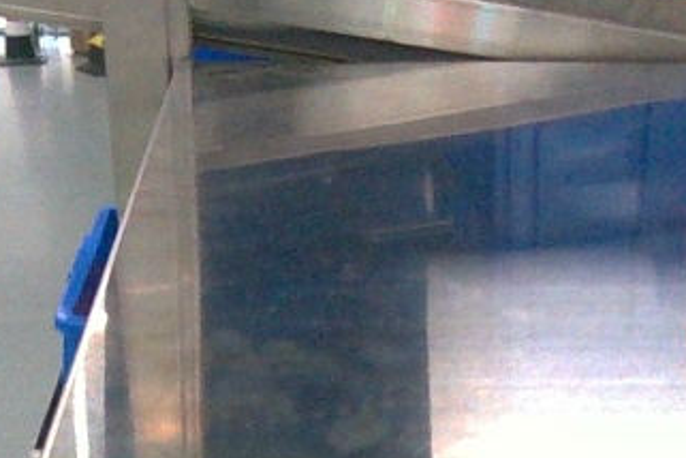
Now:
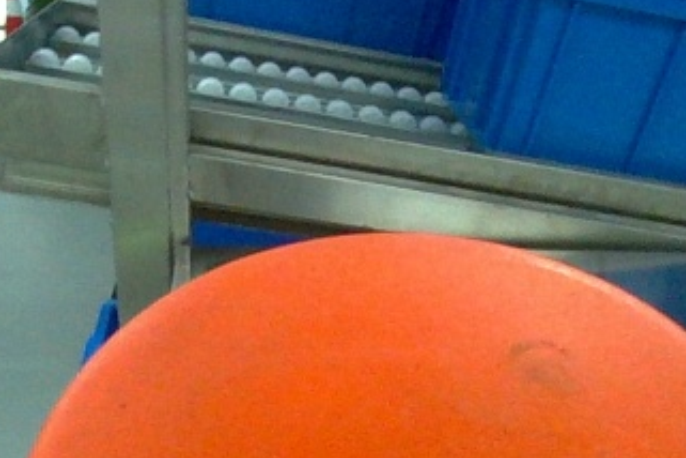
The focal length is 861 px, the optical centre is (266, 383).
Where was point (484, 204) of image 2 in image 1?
[518, 13]
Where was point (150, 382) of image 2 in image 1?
moved
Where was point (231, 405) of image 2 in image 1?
moved
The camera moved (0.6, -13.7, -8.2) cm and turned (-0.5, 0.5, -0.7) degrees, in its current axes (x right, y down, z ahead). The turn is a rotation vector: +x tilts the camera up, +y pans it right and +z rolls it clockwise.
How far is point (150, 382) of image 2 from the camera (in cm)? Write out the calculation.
Same point in image 1: it moved, so can't triangulate
Estimated depth: about 7.3 cm
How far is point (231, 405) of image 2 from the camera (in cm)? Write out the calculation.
Same point in image 1: it moved, so can't triangulate
Estimated depth: about 7.1 cm
